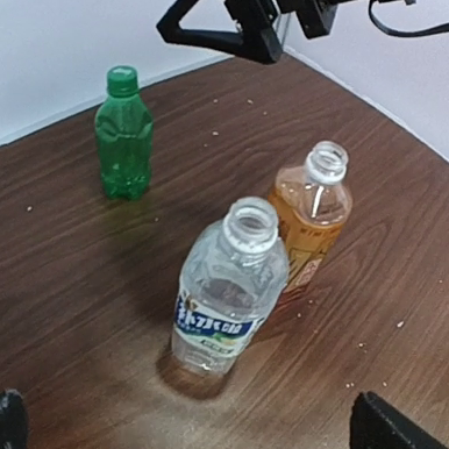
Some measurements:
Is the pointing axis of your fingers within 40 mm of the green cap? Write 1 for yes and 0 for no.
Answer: 0
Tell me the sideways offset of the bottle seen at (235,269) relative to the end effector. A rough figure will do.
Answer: Right by 27 mm.
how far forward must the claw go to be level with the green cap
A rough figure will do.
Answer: 311 mm.
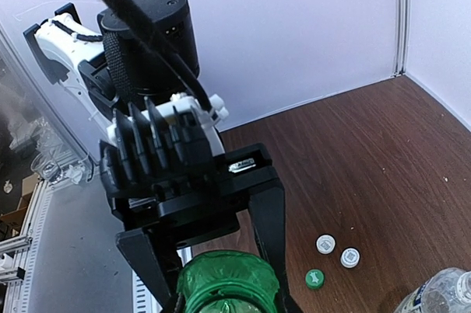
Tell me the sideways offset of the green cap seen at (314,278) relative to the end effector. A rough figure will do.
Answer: Right by 134 mm.
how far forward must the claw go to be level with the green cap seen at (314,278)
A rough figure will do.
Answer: 205 mm.
